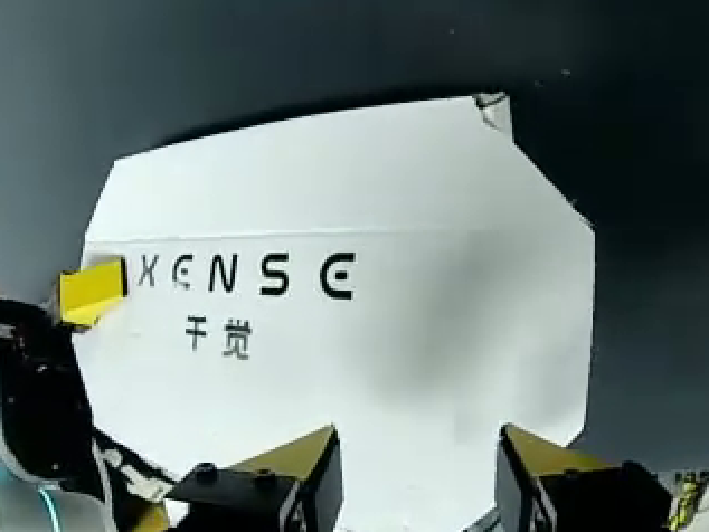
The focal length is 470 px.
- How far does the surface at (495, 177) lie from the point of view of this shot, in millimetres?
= 138
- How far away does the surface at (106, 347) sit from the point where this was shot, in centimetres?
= 21
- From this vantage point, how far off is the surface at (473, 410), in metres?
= 0.13
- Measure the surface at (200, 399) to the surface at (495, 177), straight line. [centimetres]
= 14
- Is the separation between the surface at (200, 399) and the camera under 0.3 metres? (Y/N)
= Y
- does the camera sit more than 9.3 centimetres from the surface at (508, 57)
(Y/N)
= Y
